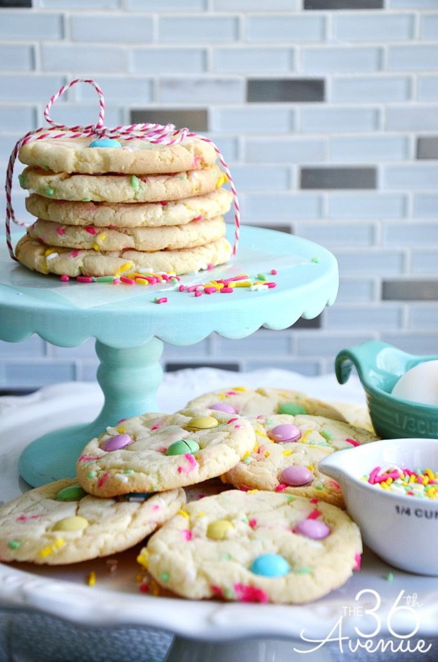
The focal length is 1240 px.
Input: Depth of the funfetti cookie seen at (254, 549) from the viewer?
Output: Approx. 43.7 cm
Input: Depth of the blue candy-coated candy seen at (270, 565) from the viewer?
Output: Approx. 42.7 cm
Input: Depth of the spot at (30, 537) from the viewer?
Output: Approx. 45.0 cm
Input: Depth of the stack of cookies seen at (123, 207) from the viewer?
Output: Approx. 51.4 cm
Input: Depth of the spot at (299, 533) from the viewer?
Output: Approx. 44.7 cm
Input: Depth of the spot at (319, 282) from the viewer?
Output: Approx. 51.3 cm
